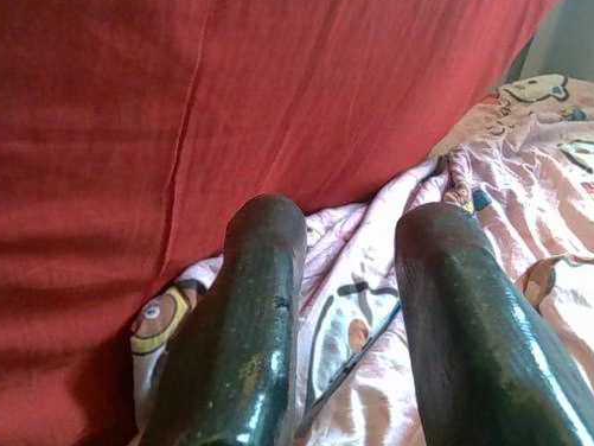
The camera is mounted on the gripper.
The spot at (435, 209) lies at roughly 3.8 inches from the camera.
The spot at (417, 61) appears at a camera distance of 18.2 inches.
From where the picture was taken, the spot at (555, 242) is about 26.2 inches away.
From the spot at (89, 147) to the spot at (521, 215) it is 25.6 inches.
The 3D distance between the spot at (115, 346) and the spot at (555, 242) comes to 23.1 inches.
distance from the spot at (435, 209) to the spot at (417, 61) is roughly 16.2 inches
